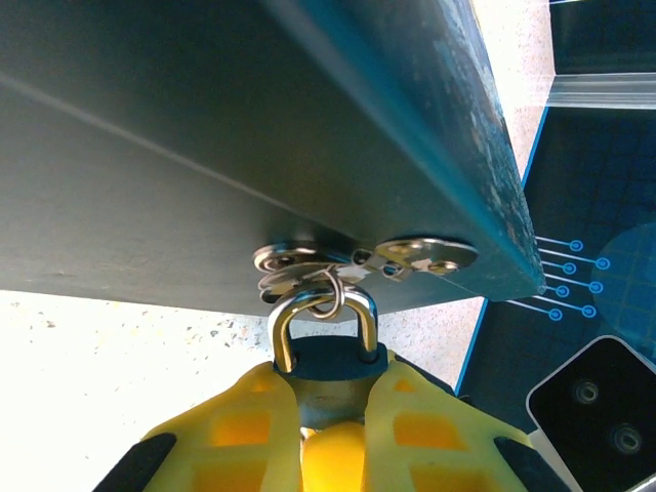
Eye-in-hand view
Q: How far from the camera would you say the spot at pixel (96, 321) is? Use centimeters. Use a full sentence.
A: The distance from the camera to the spot at pixel (96, 321) is 14.0 cm.
Q: How far from the camera would you say the spot at pixel (558, 351) is? Use centimeters. Use a full sentence.
A: The distance from the camera to the spot at pixel (558, 351) is 58.1 cm.
Q: How far from the camera would you say the spot at pixel (561, 459) is? Use centimeters. Use a full sentence.
A: The distance from the camera to the spot at pixel (561, 459) is 13.6 cm.
Q: How far from the camera would you say the spot at pixel (496, 43) is? Use centimeters. Use a full sentence.
A: The distance from the camera to the spot at pixel (496, 43) is 39.0 cm.
Q: How far from the camera would you say the spot at pixel (507, 80) is? Use centimeters. Use a full sentence.
A: The distance from the camera to the spot at pixel (507, 80) is 44.7 cm.
Q: How far from the camera would you say the spot at pixel (413, 245) is? Use centimeters. Use a full sentence.
A: The distance from the camera to the spot at pixel (413, 245) is 6.9 cm.
Q: Estimate depth: the spot at pixel (523, 413). Use centimeters. Use a full sentence.
A: The camera's distance to the spot at pixel (523, 413) comes out to 58.1 cm.
